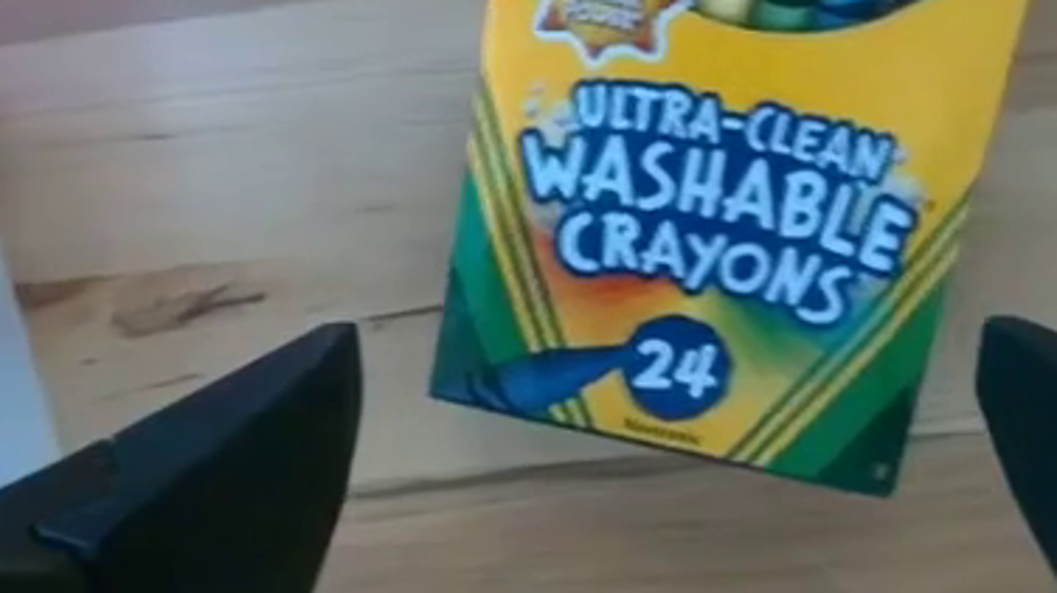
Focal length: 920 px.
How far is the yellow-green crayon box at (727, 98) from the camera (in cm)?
12.5
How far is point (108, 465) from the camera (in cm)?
7.0
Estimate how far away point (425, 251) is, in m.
0.166
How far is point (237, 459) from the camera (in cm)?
7.7
